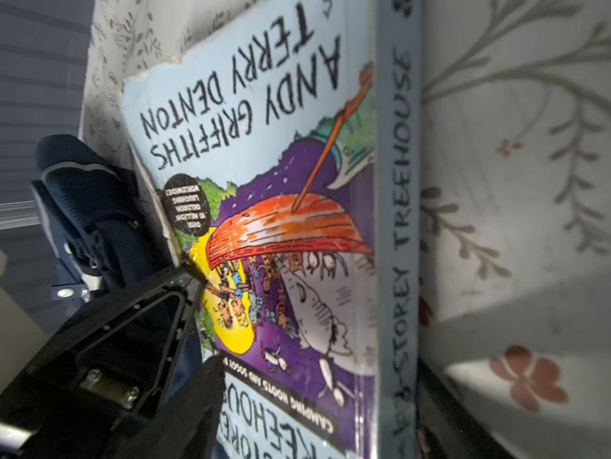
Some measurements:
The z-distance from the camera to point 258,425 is 12.4 cm.
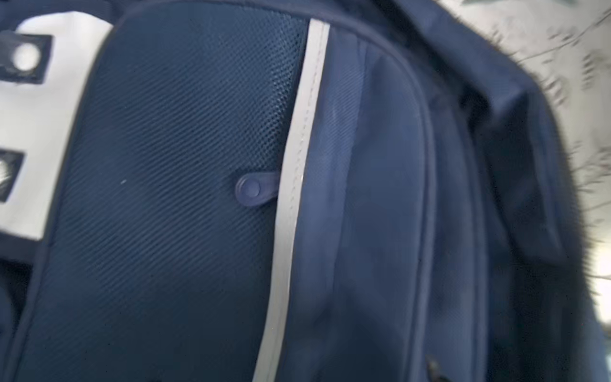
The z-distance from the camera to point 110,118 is 13.6 cm.
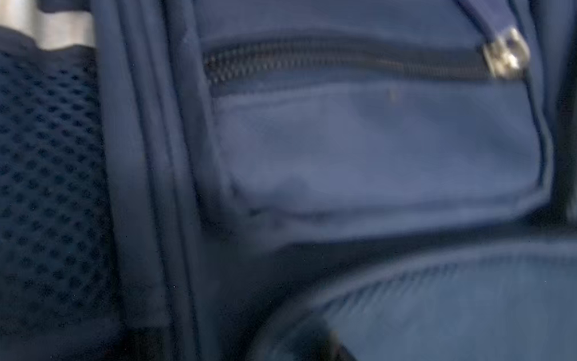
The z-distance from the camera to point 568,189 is 12.7 cm.
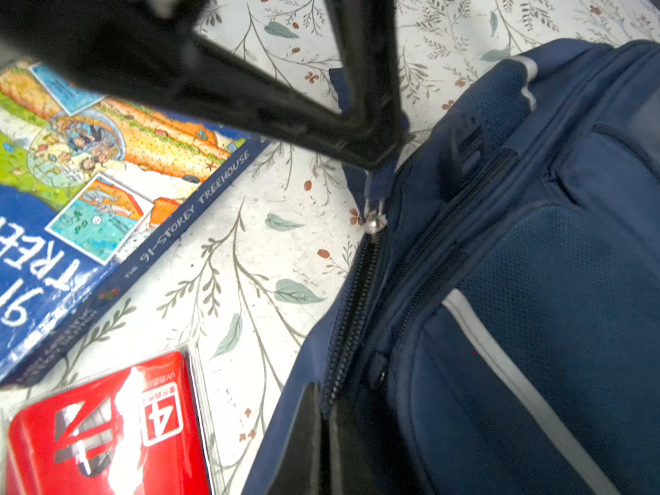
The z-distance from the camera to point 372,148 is 8.7 cm.
